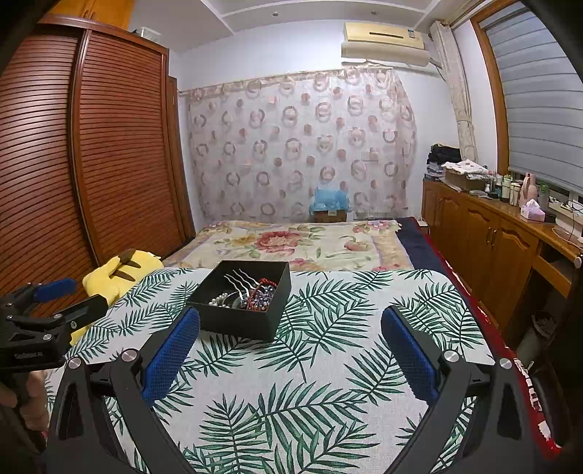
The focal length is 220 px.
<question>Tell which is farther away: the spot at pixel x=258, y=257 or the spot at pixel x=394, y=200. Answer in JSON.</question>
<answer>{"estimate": "spot at pixel x=394, y=200"}</answer>
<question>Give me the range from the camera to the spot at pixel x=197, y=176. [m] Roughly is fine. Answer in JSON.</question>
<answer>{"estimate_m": 2.2}</answer>
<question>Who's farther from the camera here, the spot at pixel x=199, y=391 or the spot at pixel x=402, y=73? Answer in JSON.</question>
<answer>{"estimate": "spot at pixel x=402, y=73"}</answer>
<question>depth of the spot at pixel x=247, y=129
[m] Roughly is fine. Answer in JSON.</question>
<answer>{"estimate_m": 2.0}</answer>
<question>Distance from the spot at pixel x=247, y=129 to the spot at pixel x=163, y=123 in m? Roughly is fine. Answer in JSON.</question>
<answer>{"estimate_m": 1.0}</answer>
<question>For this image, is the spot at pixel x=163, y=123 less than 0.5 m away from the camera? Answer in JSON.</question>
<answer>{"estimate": false}</answer>
